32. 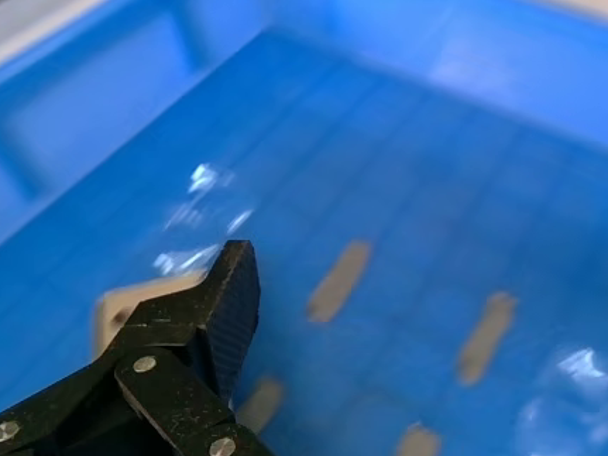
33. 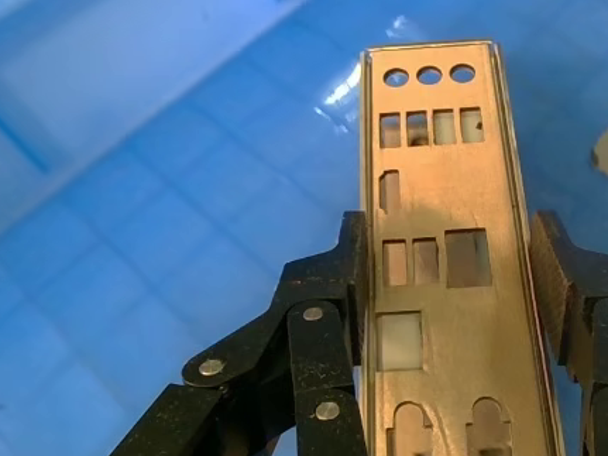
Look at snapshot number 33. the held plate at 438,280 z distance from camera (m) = 0.16
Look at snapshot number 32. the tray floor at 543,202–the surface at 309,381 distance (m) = 0.15
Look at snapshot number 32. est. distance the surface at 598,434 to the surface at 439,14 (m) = 0.25
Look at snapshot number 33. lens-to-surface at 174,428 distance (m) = 0.10
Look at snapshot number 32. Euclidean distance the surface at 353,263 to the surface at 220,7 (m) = 0.19
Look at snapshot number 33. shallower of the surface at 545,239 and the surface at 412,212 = surface at 545,239
